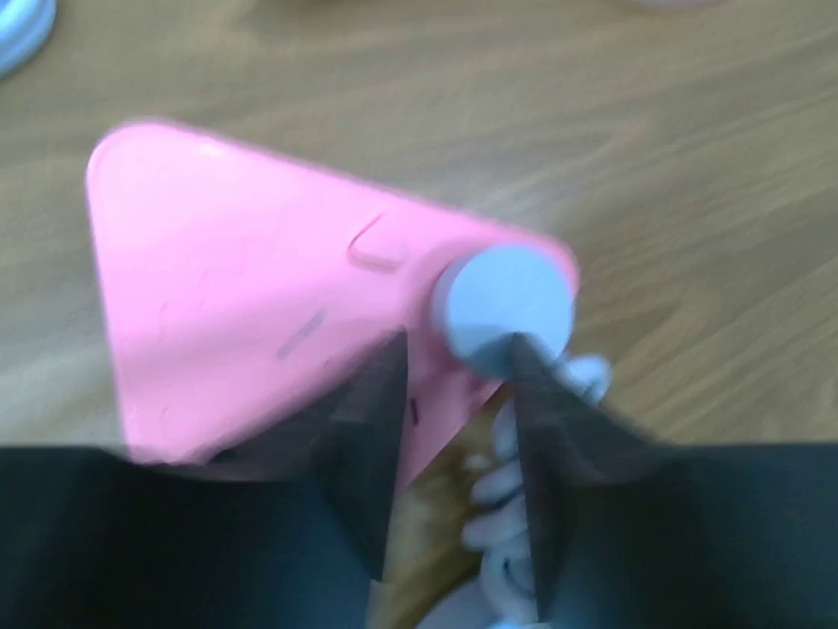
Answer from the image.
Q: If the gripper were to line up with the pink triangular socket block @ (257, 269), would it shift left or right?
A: left
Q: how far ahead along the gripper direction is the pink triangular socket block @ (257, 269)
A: 0.8 cm
